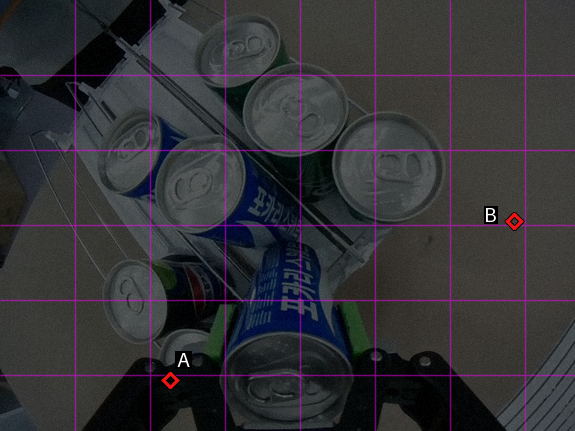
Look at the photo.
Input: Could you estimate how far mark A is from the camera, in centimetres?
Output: about 9.7 cm
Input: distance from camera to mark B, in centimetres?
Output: about 25.2 cm
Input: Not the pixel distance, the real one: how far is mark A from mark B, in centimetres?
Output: about 30.1 cm
